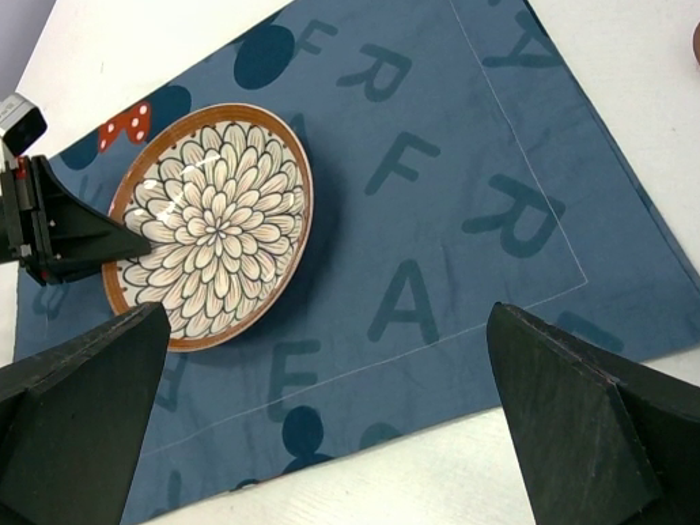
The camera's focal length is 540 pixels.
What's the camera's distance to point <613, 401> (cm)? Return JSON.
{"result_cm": 8.4}
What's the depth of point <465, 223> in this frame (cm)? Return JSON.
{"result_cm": 36.3}
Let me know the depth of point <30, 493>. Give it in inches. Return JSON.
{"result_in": 3.2}
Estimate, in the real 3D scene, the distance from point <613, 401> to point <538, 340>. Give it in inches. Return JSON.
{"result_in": 1.2}
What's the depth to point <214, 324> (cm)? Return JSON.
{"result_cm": 40.9}
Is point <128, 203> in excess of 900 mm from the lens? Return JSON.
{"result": false}
